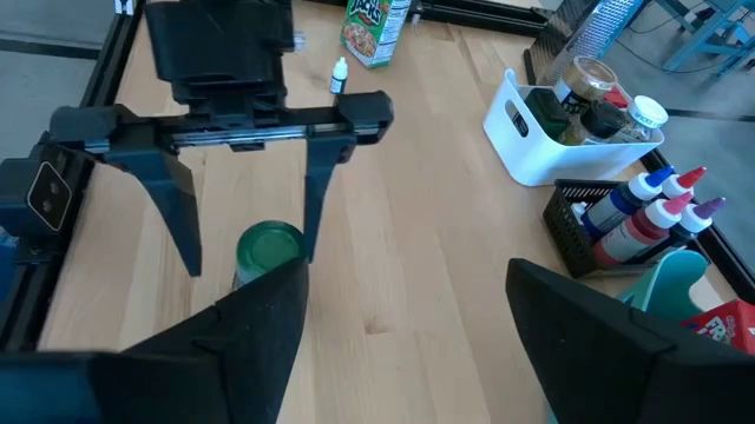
How do I reposition the tool tip sideways and up or down so it's aimed at the red box at pixel 724,324? (Unit: cm) No need to be exact. -> 26 cm to the right and 13 cm down, roughly.
With 50 cm more along my pointing direction, would I still be short of the jar at pixel 596,125? -> nope
How far should you strafe to line up with the jar at pixel 596,125? (Unit: cm) No need to be exact. -> Probably 24 cm to the right.
What's the forward offset of the red box at pixel 724,324 from the fingertips along the tool axis? (Unit: cm) No need to be exact. -> 15 cm or so.
